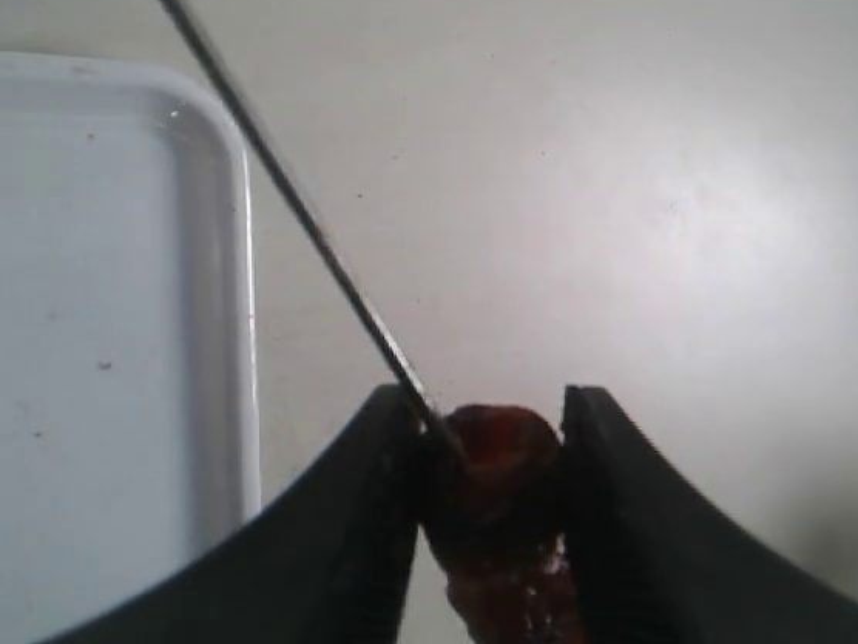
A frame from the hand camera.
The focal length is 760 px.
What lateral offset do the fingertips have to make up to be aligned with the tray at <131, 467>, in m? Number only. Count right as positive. -0.110
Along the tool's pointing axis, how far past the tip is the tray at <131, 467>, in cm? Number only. 9.2
